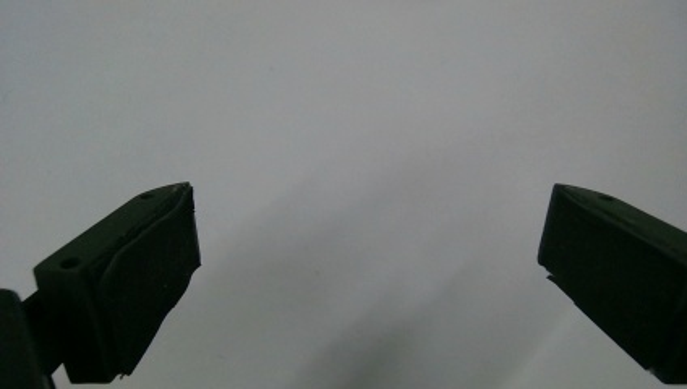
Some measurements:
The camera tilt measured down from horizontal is 60 deg.
